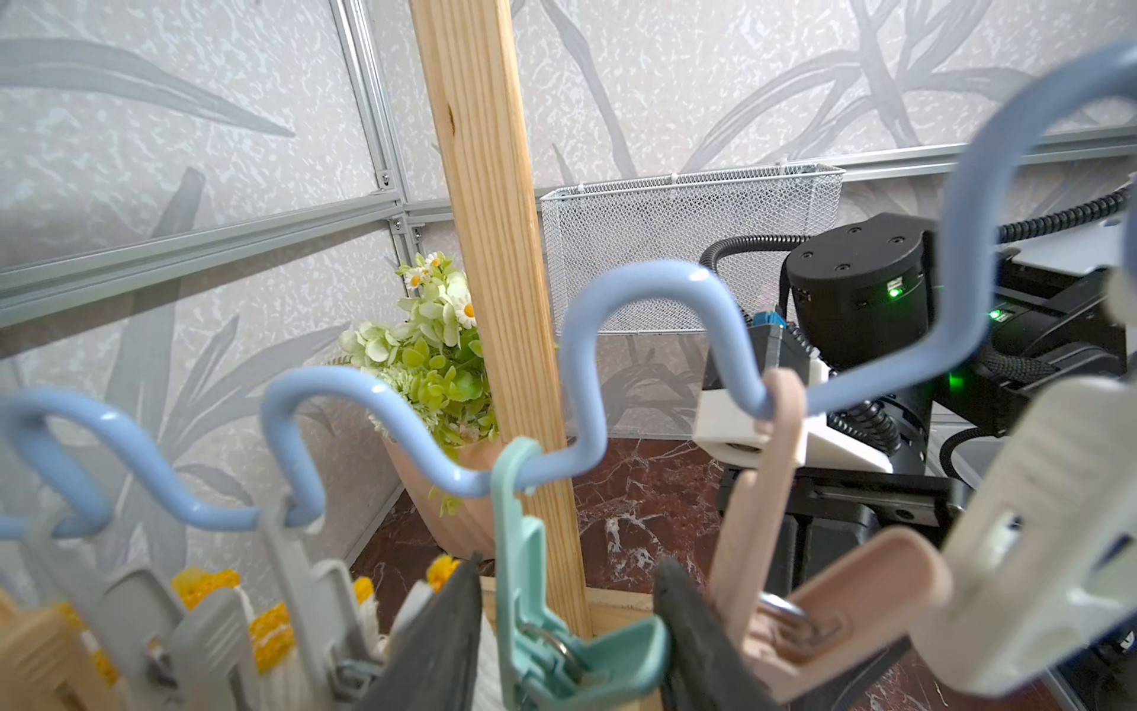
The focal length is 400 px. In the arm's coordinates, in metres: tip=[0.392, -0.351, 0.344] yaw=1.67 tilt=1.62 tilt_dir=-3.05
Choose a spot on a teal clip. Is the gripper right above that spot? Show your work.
Teal clip: at (522, 554)
Where the gripper would land: (567, 579)
Gap right in the picture ≈ -0.008 m
Gap up in the picture ≈ -0.003 m
Picture right, in the arm's axes = (cos(yaw), sin(yaw)) = (cos(1.67), sin(1.67)) = (-0.099, 0.995)
Picture up, in the arm's axes = (-sin(yaw), cos(yaw)) = (-0.995, -0.099)
Move = gap right · picture right + gap up · picture up = -0.008 · (-0.099, 0.995) + (-0.003) · (-0.995, -0.099) = (0.004, -0.008) m
Goal = tip + move = (0.392, -0.351) + (0.004, -0.008) = (0.396, -0.359) m
Length of the move = √(0.004² + (-0.008)²) = 0.009 m
Lined up (within 0.02 m)? 0.009 < 0.02, so yes
